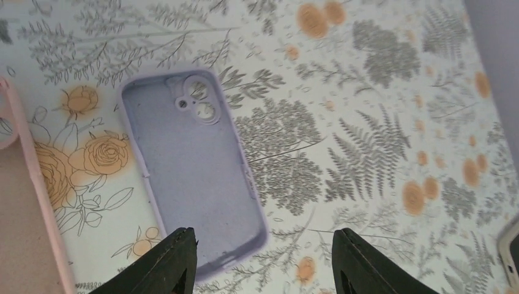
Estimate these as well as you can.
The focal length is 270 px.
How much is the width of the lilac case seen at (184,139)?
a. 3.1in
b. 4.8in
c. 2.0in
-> a
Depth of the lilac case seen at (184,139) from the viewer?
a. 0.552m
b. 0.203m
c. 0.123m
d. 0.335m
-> b
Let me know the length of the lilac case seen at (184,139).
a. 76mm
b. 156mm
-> b
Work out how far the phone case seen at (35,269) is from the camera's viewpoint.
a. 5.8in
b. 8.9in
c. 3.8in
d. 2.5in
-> a
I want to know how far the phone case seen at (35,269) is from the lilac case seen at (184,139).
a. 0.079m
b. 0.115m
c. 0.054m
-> b
